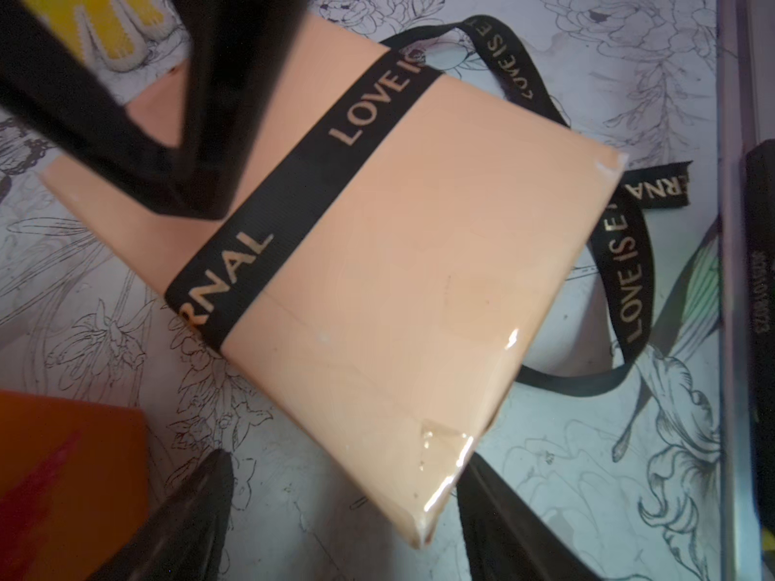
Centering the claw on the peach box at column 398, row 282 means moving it 1.5 cm to the right and 4.6 cm up.
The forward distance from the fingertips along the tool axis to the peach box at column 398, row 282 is 2.2 cm.
